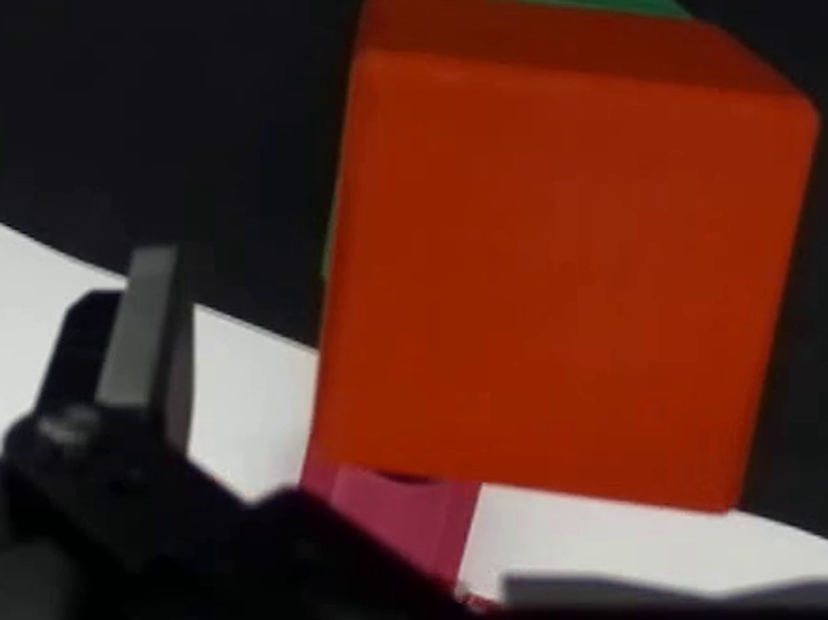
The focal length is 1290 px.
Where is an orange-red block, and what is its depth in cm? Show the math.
Location: (578, 142)
Opposite edges: (336, 221), (786, 275)
Apparent size = sqrt((786 - 336)^2 + (275 - 221)^2) = 453 px
Physical size: about 4.9 cm
Depth = focal length * physical size / apparent size = 1290 * 4.9 / 453 = 14.0 cm
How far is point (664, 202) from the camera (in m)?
0.139
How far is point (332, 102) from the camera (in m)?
0.296
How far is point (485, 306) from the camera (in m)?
0.145
